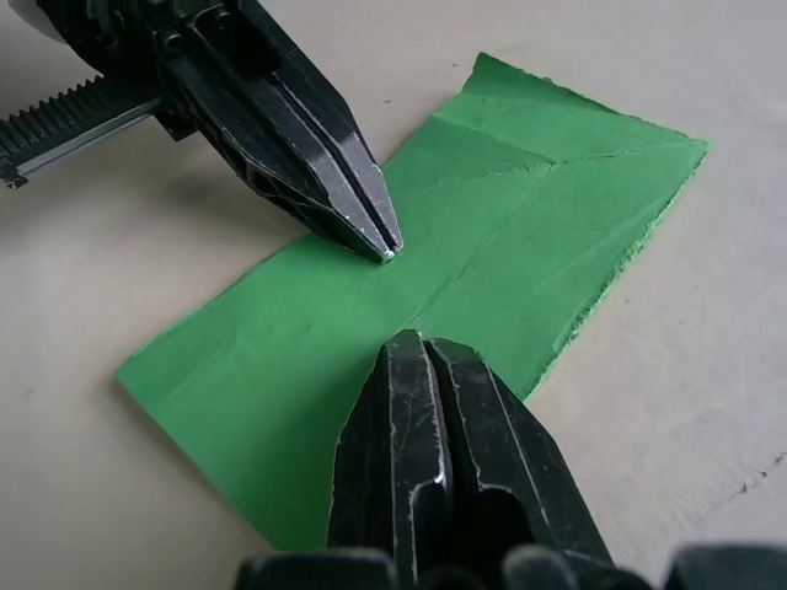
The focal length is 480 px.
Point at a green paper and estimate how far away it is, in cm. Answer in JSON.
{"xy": [531, 189], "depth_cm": 12.3}
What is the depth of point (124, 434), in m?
0.107
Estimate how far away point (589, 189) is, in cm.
12.1
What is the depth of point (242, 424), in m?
0.097
